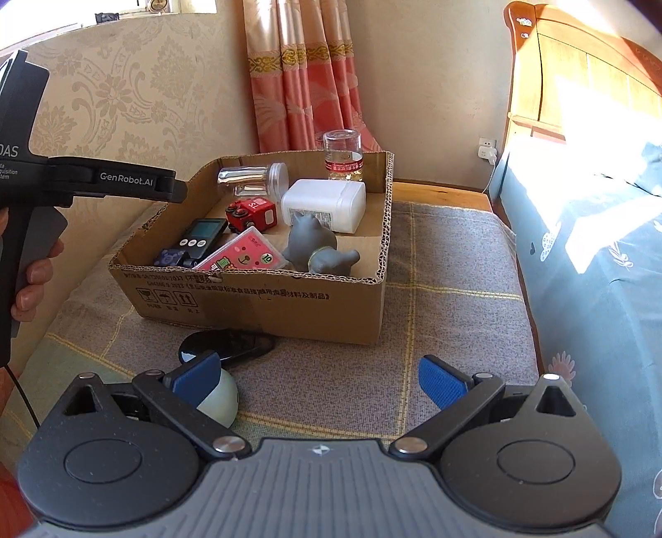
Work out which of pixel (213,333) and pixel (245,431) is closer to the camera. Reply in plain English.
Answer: Measured from the camera, the closer of pixel (213,333) and pixel (245,431) is pixel (245,431).
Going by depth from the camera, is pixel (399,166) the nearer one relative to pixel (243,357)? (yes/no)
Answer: no
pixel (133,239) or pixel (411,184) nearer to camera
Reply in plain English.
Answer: Comparing how far pixel (133,239) and pixel (411,184) are from the camera, the nearer is pixel (133,239).
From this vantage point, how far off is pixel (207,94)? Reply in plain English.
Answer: In camera coordinates, pixel (207,94) has a depth of 0.592 m.
